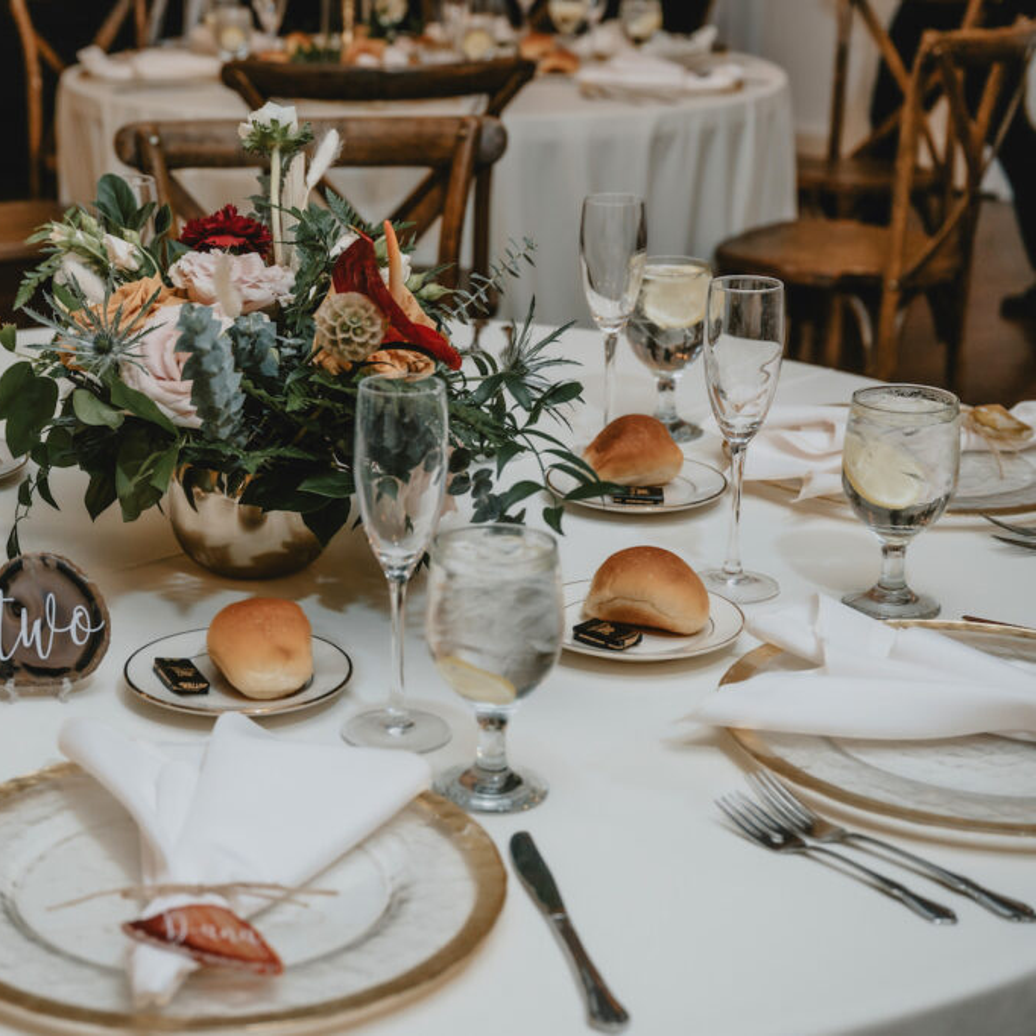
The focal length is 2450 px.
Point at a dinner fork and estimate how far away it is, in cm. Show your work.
Position in the image: (795, 843)
Edges: (717, 802), (954, 921)
Apparent span = √((954 − 717)² + (921 − 802)²) = 265 px
Real span ≈ 15.3 cm
Depth = focal length × real span / apparent span = 2450 × 15.3 / 265 = 141.5 cm
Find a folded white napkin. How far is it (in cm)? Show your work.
Position in the image: (237, 816)
Edges: (140, 834), (430, 778)
Apparent span = √((430 − 140)² + (834 − 778)²) = 295 px
Real span ≈ 16.7 cm
Depth = focal length × real span / apparent span = 2450 × 16.7 / 295 = 138.7 cm
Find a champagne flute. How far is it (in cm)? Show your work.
Position in the image: (400, 527)
Edges: (397, 746), (403, 379)
Apparent span = √((403 − 397)² + (746 − 379)²) = 367 px
Real span ≈ 22.2 cm
Depth = focal length × real span / apparent span = 2450 × 22.2 / 367 = 148.2 cm
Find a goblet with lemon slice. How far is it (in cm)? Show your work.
Position in the image: (495, 647)
Edges: (492, 813), (495, 526)
Apparent span = √((495 − 492)² + (813 − 526)²) = 287 px
Real span ≈ 16.2 cm
Depth = focal length × real span / apparent span = 2450 × 16.2 / 287 = 138.3 cm
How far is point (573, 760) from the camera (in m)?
1.518
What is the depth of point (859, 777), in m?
1.479
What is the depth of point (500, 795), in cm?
146.5
